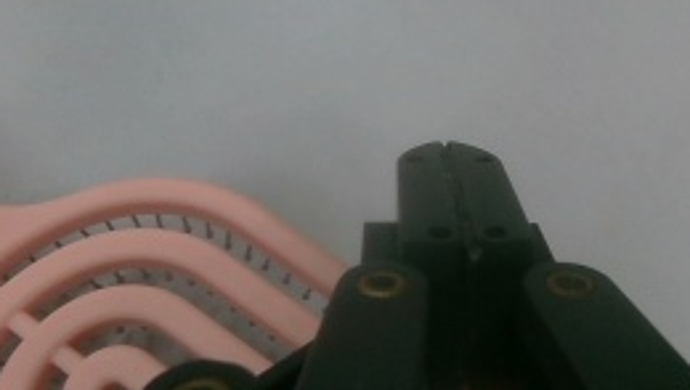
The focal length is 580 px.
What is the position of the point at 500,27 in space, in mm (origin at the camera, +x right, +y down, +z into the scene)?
(45, -49, 161)

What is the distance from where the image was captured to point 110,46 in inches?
5.63

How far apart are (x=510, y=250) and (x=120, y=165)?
96mm

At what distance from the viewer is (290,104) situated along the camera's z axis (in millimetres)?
145

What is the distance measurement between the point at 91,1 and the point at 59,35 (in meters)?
0.012

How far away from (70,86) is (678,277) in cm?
16.1

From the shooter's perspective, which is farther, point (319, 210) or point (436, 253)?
point (319, 210)

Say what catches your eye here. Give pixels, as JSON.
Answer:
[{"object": "pink brush", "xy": [91, 290]}]

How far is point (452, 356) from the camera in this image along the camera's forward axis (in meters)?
0.075

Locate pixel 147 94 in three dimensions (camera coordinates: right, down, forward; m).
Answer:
(-0.047, -0.024, 0.141)

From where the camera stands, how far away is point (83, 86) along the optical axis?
5.49 inches

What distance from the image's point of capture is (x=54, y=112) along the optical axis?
13.7cm

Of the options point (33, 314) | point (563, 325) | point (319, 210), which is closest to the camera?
point (563, 325)

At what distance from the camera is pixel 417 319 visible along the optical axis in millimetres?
62

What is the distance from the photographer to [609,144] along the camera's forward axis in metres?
0.156

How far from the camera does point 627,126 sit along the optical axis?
0.521 feet

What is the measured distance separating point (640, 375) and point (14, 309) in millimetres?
79
